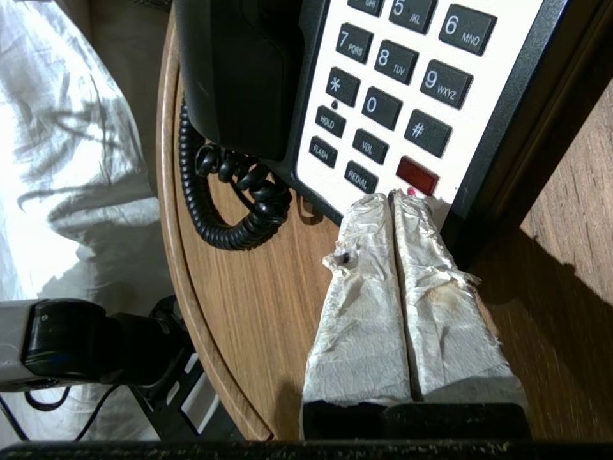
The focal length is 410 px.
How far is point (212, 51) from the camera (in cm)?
14.7
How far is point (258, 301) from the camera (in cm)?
25.8
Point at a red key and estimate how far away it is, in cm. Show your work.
Pixel: (416, 176)
Endpoints: (398, 164), (435, 188)
Size in pixels = √((435 - 398)² + (188 - 164)²) = 44 px
Real size ≈ 1.5 cm
Distance = focal length × real size / size in pixels = 410 × 1.5 / 44 = 14.0 cm
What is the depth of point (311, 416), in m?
0.07
